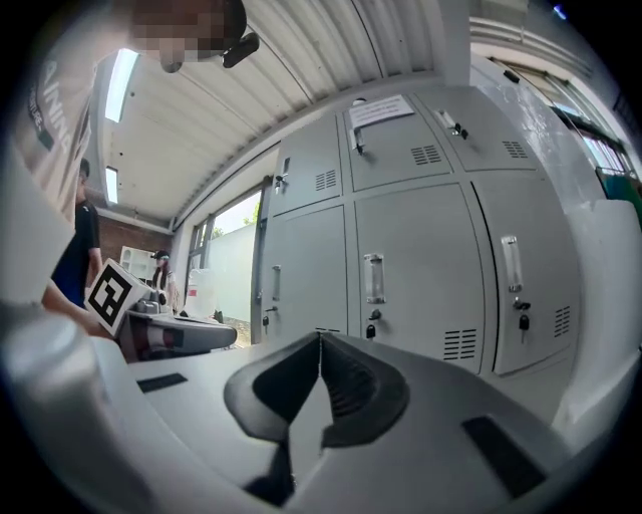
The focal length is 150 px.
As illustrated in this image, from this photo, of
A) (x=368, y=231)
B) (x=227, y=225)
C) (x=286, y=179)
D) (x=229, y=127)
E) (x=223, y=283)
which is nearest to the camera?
(x=368, y=231)

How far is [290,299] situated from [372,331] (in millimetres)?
235

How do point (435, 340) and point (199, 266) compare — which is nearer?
point (435, 340)

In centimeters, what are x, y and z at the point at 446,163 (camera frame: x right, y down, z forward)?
(30.9, -23.5, 27.7)

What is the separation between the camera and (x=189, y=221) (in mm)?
2782

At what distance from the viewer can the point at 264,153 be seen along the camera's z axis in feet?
5.010

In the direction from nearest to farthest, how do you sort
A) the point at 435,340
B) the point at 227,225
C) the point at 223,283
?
the point at 435,340, the point at 223,283, the point at 227,225

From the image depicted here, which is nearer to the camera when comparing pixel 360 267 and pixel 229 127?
pixel 360 267

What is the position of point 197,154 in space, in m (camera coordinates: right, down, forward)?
(-1.785, -1.472, 1.529)

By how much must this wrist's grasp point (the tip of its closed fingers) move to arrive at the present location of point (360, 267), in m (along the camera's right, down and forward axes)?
(0.094, -0.030, 0.232)

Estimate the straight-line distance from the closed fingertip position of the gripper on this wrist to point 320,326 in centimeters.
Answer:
27.6

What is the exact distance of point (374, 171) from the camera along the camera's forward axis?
14.44 inches

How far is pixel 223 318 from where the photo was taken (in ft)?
5.905

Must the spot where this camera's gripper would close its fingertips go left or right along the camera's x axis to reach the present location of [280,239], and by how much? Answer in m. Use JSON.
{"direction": "left", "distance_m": 0.129}

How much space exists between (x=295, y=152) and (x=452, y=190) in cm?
56.8

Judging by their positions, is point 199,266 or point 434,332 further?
point 199,266

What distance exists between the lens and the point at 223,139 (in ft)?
4.702

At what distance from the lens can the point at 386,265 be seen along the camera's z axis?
312mm

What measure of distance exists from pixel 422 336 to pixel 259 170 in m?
2.191

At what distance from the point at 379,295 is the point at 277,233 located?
0.364 meters

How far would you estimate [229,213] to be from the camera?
2306mm

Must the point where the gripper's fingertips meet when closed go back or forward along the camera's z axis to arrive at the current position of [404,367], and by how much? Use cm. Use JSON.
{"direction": "back", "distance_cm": 5.1}

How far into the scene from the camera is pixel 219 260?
212.9cm

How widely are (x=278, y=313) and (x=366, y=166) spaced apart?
0.498m

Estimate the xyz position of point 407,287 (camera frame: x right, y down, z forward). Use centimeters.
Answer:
(17.4, 6.2, 28.4)

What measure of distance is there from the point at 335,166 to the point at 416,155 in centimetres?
23.8

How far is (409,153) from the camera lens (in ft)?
1.073
